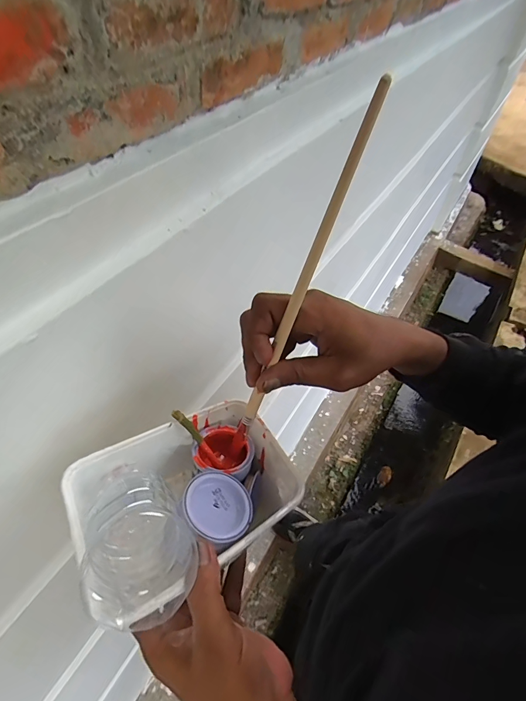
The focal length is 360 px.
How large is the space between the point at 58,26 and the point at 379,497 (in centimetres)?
189.4

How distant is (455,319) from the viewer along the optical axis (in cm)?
259.8

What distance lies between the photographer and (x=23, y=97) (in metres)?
0.229

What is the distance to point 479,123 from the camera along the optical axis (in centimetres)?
180.0

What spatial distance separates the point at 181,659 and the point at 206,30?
19.46 inches

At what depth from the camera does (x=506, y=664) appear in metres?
0.262

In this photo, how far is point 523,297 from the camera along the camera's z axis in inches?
70.79

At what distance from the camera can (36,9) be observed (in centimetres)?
21.3

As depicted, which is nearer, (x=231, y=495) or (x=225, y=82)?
(x=231, y=495)

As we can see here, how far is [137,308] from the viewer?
0.463 m

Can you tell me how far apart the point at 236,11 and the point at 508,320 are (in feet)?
6.037

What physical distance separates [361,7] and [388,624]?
2.476 feet

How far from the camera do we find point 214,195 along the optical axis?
0.393m

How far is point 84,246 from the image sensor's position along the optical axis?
0.286 meters

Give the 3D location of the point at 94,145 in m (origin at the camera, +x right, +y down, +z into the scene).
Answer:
(-0.132, -0.160, 0.280)

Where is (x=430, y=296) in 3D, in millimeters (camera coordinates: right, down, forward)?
(1009, -322, 2160)

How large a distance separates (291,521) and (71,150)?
1.298 metres

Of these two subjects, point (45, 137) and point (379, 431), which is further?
point (379, 431)

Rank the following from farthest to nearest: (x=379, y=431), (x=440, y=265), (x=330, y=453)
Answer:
(x=440, y=265), (x=379, y=431), (x=330, y=453)

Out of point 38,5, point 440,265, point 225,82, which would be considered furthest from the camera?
point 440,265

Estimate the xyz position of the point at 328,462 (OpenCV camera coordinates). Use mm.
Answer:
(292, 501, 1604)

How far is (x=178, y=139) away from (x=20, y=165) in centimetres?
15.2

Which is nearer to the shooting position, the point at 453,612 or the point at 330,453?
the point at 453,612
